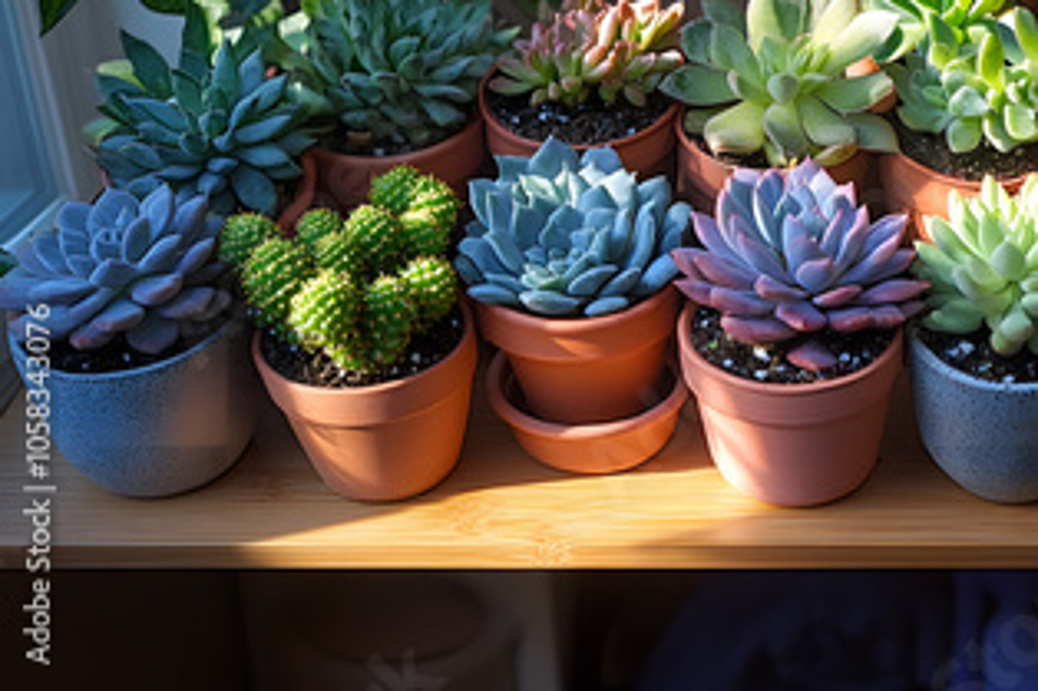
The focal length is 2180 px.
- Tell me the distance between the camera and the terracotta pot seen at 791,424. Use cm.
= 87.3
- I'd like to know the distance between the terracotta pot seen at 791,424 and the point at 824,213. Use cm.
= 8.6
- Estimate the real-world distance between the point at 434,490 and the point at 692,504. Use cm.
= 10.9
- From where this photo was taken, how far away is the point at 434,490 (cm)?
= 92.1
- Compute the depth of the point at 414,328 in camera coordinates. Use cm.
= 89.0
